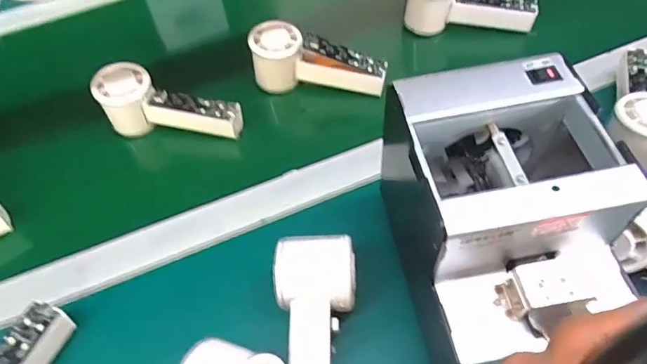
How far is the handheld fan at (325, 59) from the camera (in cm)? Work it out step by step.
Opposite edges: (252, 58), (387, 63)
True span ≈ 14.8 cm
Span in pixels = √((387 - 252)² + (63 - 58)²) = 135 px
Focal length ≈ 480 px
Depth = focal length × true span / span in pixels = 480 × 14.8 / 135 = 52.6 cm
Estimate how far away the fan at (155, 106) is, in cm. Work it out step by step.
Opposite edges: (89, 82), (237, 138)
True span ≈ 16.5 cm
Span in pixels = √((237 - 89)² + (138 - 82)²) = 158 px
Depth = focal length × true span / span in pixels = 480 × 16.5 / 158 = 50.1 cm
